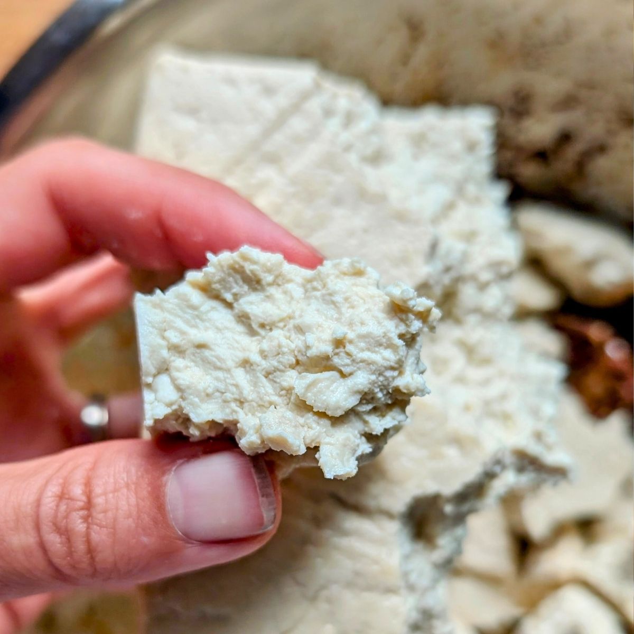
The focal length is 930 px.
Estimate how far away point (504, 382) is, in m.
0.161
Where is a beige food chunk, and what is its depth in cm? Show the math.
Pixel: (349, 171)
Edge pixels: (149, 80), (517, 251)
Size in the image = √((517 - 149)² + (251 - 80)²) = 406 px
Real size ≈ 7.3 cm
Distance = focal length × real size / size in the image = 930 × 7.3 / 406 = 16.7 cm
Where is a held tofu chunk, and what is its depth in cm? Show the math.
Pixel: (285, 355)
Edge pixels: (140, 348), (424, 365)
Size in the image = √((424 - 140)² + (365 - 348)²) = 285 px
Real size ≈ 3.6 cm
Distance = focal length × real size / size in the image = 930 × 3.6 / 285 = 11.7 cm
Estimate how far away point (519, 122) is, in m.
0.183
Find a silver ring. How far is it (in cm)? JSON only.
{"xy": [95, 418], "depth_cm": 18.2}
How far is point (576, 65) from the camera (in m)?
0.171
